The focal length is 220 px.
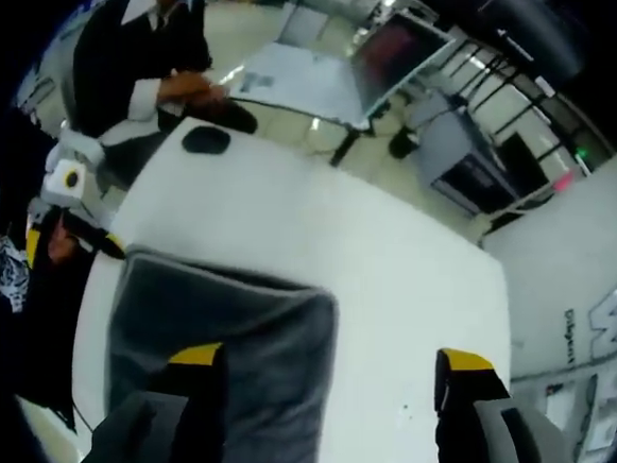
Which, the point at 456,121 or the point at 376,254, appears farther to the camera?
the point at 456,121

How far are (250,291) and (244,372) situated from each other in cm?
11.3

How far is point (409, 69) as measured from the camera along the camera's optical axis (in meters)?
0.26

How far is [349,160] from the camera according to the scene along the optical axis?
1727mm

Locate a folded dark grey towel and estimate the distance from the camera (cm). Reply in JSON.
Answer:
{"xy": [266, 367], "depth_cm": 26.0}

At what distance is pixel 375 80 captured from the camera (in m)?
0.34

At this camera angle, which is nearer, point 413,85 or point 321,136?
point 321,136

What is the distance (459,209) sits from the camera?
206.0 centimetres

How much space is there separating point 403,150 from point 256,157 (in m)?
1.94

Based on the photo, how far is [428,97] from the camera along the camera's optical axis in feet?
6.25

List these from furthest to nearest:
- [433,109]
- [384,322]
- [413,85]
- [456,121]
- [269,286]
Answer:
[413,85], [433,109], [456,121], [384,322], [269,286]

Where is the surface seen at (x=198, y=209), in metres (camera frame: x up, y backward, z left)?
(0.038, -0.334, 0.180)

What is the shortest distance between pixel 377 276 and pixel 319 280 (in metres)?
0.12

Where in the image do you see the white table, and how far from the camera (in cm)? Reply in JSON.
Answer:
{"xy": [396, 280], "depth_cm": 41.8}

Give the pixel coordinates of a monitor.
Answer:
[391,49]

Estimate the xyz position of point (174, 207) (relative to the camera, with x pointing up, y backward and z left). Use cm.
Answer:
(4.2, -31.9, 21.9)

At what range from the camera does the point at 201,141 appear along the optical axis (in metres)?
0.37

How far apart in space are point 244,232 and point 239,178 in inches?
4.22

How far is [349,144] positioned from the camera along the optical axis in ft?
2.08

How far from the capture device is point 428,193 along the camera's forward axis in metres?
1.98
